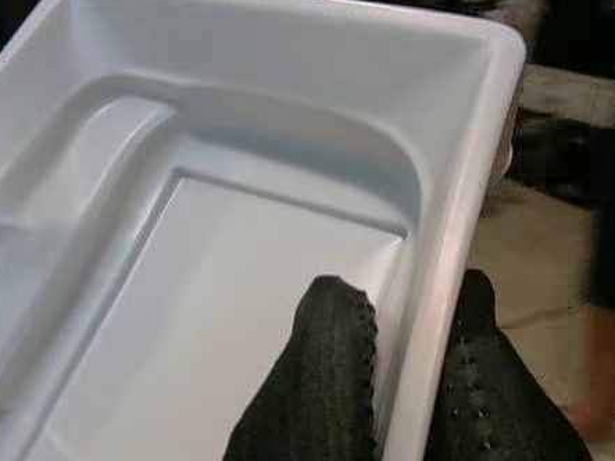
As far as I can tell, the tray near <178, 304> is 12.8 cm from the camera.
The Euclidean distance from the spot at pixel <301, 168> to the tray near <178, 304> measures 4.2 cm.
The depth of the spot at pixel <117, 317> is 13.0 cm.
The depth of the spot at pixel <301, 168> is 13.4 cm.
The depth at the spot at pixel <67, 142> is 13.8 cm.
The spot at pixel <95, 204> has a depth from the camera of 13.5 cm.
